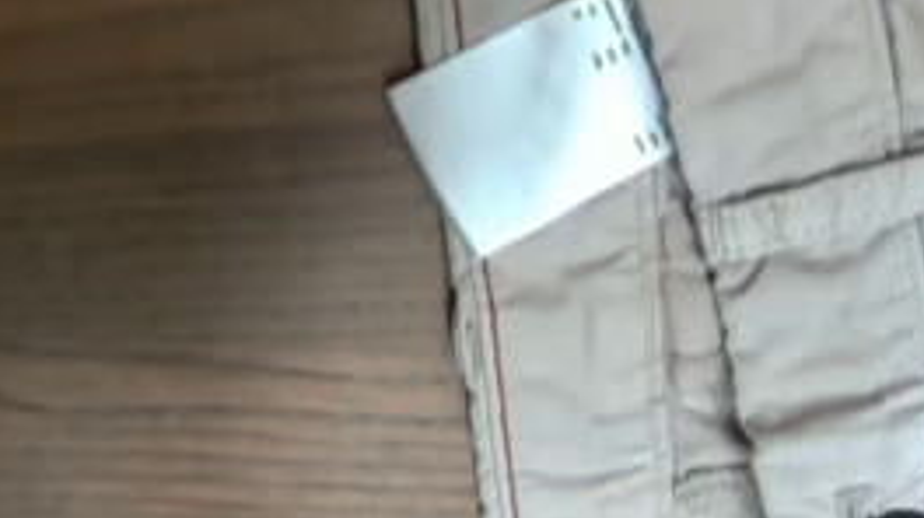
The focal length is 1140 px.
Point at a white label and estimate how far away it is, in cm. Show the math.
Position in the image: (537, 113)
Edges: (427, 178), (649, 67)
Span in pixels = sqrt((649 - 427)**2 + (178 - 67)**2) = 248 px
Physical span ~ 4.5 cm
Distance = focal length * physical span / span in pixels = 1140 * 4.5 / 248 = 20.7 cm
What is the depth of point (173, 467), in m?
0.23
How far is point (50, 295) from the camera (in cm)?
21.2
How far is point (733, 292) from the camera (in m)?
0.22
